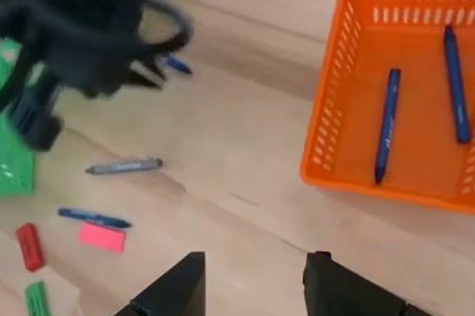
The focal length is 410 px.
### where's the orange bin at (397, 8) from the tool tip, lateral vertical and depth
right: 117 millimetres, then up: 84 millimetres, then forward: 228 millimetres

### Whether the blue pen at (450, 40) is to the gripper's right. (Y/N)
Y

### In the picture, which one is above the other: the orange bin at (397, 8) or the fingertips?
the orange bin at (397, 8)

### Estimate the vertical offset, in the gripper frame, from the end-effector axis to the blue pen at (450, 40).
up: 62 millimetres

